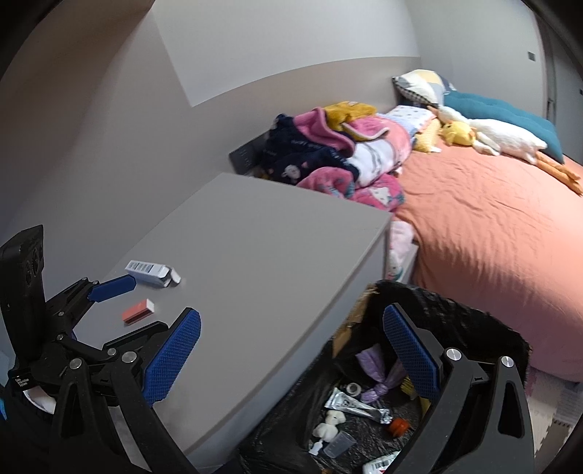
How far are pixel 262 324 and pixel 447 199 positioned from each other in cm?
77.4

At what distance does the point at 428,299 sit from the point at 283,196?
31.6cm

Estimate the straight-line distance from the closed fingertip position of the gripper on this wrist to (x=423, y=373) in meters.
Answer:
0.082

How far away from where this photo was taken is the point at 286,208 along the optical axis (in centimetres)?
39.1

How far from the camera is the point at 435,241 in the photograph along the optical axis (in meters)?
0.595

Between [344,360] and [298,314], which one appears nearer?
[298,314]

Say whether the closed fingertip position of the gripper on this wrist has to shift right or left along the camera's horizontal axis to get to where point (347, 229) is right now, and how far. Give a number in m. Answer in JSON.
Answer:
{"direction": "right", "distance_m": 0.078}

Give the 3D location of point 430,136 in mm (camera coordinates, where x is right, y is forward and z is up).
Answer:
(760, 945, 594)

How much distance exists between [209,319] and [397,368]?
37.4 cm

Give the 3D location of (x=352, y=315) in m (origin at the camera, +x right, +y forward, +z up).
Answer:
(0.094, 0.329, -0.110)

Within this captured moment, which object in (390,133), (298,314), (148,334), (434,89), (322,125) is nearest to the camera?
(148,334)

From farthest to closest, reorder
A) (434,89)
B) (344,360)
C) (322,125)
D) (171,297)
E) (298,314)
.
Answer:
1. (434,89)
2. (322,125)
3. (344,360)
4. (171,297)
5. (298,314)

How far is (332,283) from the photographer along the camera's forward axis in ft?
0.860

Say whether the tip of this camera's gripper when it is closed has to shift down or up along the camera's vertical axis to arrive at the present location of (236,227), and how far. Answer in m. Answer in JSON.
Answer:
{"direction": "up", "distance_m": 0.069}

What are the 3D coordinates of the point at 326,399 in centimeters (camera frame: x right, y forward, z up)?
(7.1, 37.9, -31.9)

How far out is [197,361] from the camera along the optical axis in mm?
232

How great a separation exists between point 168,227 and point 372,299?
47.5 centimetres

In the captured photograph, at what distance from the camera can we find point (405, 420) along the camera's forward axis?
0.294 metres

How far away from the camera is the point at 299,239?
12.90 inches

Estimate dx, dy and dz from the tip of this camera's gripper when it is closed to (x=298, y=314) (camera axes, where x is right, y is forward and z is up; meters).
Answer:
(0.006, 0.117, -0.042)

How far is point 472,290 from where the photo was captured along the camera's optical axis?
0.533m

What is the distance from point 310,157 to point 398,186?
329mm

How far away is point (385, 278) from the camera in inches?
16.12

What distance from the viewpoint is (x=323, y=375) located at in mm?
310

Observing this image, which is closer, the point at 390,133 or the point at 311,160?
the point at 311,160

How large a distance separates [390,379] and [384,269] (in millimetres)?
234

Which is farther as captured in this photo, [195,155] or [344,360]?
[195,155]
